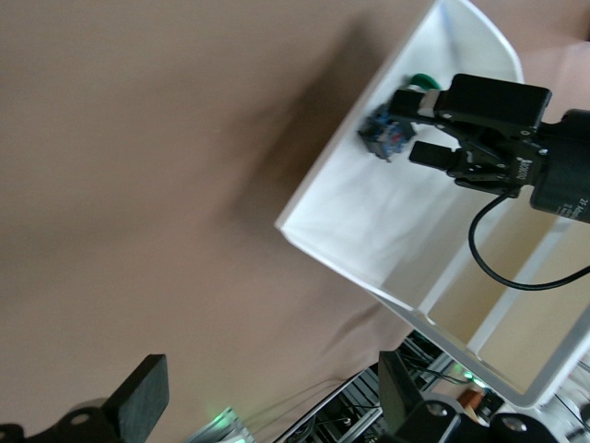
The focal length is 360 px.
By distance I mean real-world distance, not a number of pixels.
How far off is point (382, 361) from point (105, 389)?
0.378m

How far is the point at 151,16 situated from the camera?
25.6 cm

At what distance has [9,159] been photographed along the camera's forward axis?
9.69 inches

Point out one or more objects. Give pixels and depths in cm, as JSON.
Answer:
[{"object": "drawer", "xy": [369, 212], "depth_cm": 42.0}]

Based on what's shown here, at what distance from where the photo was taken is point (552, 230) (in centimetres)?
38.9

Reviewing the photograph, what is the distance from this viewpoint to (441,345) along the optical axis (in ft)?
1.314

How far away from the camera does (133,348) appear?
392mm

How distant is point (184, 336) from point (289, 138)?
26.5 centimetres

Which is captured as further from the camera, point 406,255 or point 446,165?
point 406,255

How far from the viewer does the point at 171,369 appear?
17.49 inches

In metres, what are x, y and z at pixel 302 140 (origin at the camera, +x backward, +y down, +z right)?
(-0.397, -0.094, 0.005)

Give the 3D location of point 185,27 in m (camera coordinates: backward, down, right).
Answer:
(-0.273, -0.152, -0.086)

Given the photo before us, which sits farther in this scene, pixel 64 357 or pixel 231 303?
pixel 231 303

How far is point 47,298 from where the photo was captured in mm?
309

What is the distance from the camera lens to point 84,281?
322 millimetres

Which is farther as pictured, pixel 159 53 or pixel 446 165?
pixel 446 165

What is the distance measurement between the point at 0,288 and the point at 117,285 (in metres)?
0.088

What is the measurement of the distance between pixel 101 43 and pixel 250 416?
600 millimetres
